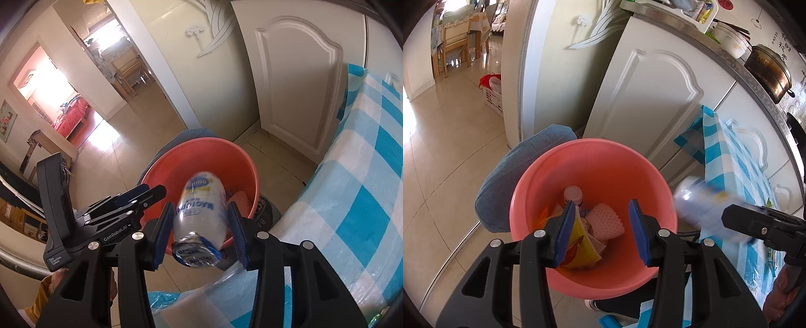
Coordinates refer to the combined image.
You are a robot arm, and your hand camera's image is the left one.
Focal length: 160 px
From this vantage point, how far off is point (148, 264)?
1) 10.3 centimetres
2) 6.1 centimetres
2
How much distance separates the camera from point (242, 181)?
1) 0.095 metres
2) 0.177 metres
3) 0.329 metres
3
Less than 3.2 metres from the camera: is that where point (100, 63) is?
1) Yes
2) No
1
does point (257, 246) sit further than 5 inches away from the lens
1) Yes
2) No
2
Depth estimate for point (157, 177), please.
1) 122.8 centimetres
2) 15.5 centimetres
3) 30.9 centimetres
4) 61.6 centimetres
3
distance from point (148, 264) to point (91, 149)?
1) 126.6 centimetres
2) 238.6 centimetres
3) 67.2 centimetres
2
